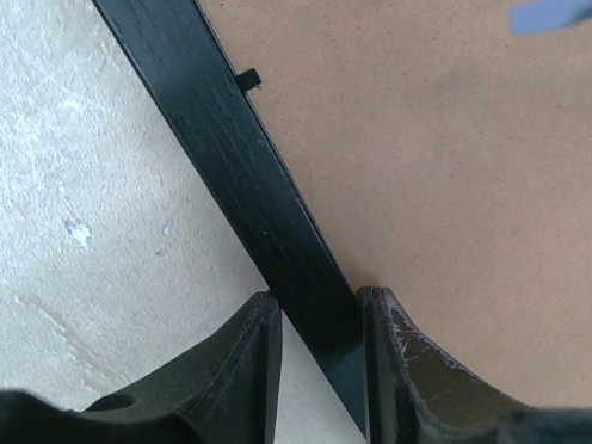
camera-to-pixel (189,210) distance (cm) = 15.1
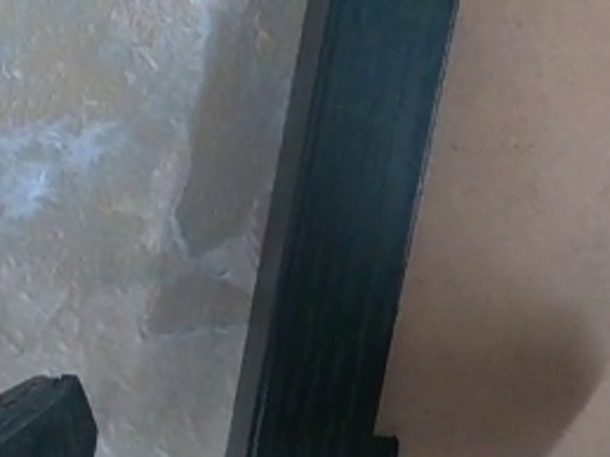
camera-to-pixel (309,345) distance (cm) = 14.9
